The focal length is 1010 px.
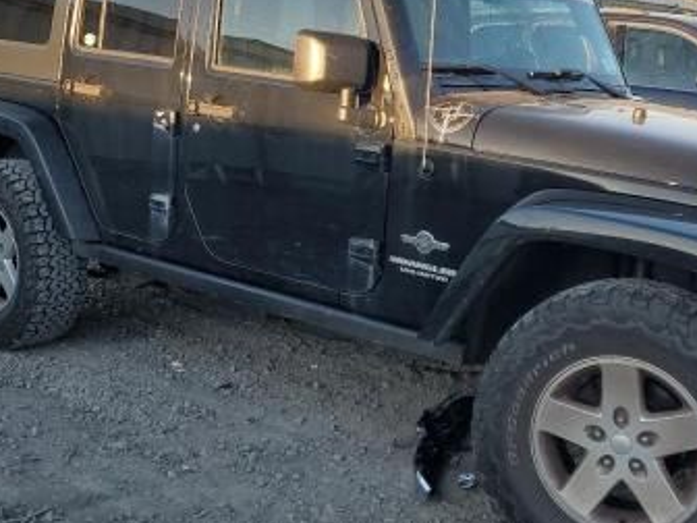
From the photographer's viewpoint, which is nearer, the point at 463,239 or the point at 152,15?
the point at 463,239

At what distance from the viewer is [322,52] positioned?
133 inches

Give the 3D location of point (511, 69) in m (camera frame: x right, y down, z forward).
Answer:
(0.63, -0.75, 3.86)

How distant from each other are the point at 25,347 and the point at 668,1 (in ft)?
53.3

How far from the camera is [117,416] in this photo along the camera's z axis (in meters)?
4.29

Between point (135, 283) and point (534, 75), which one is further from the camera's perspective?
point (135, 283)

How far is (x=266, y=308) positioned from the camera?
4.04 m

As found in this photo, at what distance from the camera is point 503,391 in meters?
3.05

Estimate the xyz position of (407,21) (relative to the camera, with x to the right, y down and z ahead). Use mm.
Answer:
(213, -860, 3594)

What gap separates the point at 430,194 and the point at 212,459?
1321 millimetres

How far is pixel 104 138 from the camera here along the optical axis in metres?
4.61

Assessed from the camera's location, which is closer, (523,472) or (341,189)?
(523,472)

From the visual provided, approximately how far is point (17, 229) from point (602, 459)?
121 inches

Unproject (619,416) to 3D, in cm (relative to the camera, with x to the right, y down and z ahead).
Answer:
(80, 46, 292)

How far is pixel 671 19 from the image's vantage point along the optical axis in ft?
24.9

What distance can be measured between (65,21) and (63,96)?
345 mm

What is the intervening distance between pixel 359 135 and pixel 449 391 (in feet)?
4.92

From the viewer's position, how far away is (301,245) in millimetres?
3895

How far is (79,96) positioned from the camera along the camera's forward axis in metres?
4.70

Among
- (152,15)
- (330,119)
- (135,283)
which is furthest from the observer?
(135,283)

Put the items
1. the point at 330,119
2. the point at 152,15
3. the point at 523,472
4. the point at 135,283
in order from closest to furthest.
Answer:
the point at 523,472 → the point at 330,119 → the point at 152,15 → the point at 135,283

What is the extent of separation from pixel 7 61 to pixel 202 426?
7.10 feet

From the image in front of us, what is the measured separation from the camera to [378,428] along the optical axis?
4201mm
